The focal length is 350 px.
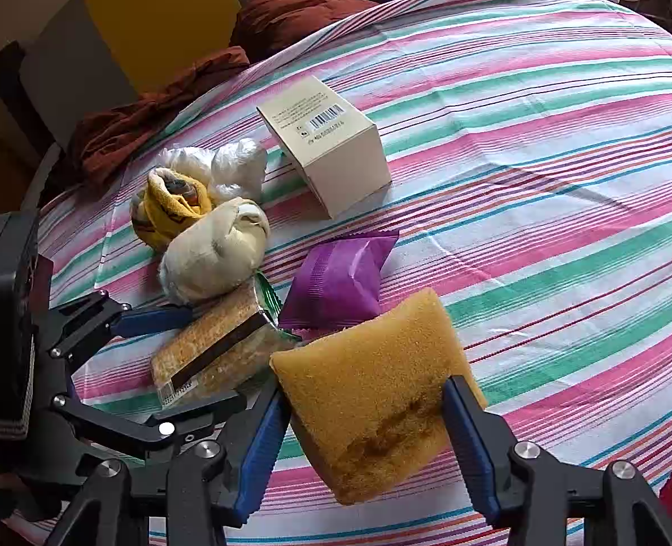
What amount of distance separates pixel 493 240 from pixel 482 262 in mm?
17

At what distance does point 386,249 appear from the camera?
207 mm

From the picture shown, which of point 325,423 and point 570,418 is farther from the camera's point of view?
point 570,418

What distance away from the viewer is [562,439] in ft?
0.452

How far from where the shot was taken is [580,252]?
0.176 meters

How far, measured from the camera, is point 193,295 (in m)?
0.225

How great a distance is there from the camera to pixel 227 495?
0.205 feet

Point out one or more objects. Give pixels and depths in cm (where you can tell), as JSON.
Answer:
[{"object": "clear-wrapped rectangular cracker packet", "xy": [216, 346]}, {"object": "fluffy cream sock", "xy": [216, 250], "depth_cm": 21.8}, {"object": "tablecloth", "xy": [572, 150], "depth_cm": 20.7}]

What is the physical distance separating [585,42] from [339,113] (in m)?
0.324

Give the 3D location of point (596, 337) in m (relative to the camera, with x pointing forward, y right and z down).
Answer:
(0.152, 0.144, 0.035)

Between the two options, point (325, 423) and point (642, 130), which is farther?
point (642, 130)

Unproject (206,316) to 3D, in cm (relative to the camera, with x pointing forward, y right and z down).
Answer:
(22.1, -8.7, 2.8)

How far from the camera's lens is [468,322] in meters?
0.183

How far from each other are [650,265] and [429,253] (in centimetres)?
15.1

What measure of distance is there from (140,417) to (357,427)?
21.4cm

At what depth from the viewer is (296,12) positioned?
1.617 ft

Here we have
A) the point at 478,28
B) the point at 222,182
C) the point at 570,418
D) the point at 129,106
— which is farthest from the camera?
the point at 129,106

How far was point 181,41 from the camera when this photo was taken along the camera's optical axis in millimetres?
719
